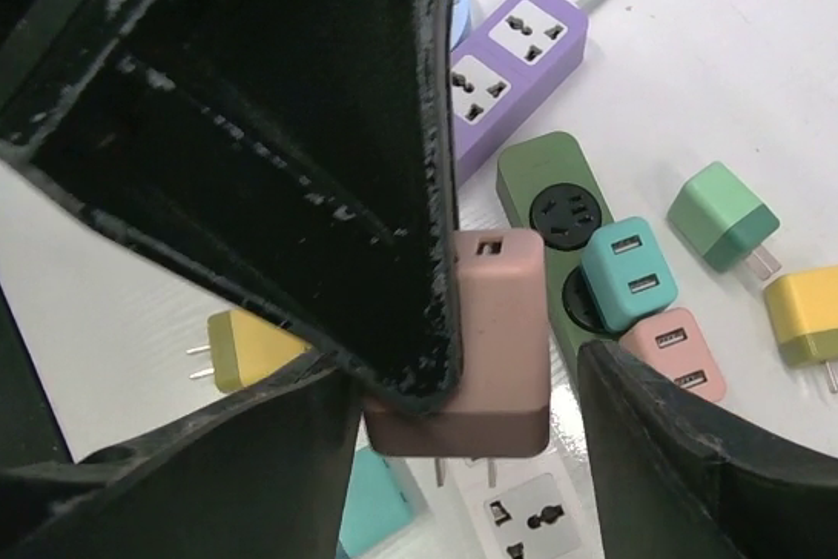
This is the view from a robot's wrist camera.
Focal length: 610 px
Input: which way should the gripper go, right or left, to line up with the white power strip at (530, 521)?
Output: Right
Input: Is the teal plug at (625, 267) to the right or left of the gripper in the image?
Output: Right
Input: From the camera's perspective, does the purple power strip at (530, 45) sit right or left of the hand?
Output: Right
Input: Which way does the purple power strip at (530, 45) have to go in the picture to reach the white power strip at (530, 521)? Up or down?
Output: Down
